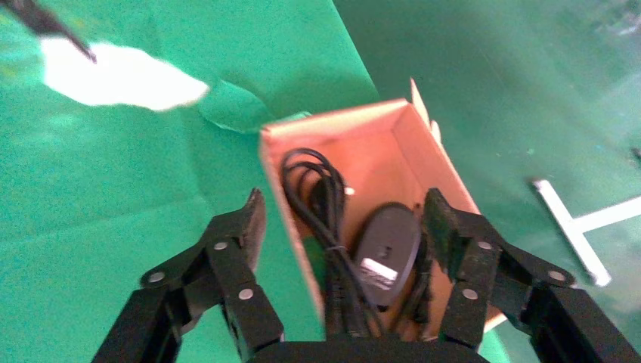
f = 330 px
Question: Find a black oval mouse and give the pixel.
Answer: (389, 250)

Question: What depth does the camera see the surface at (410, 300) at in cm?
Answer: about 34.1 cm

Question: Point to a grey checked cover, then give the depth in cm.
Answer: no grey checked cover in view

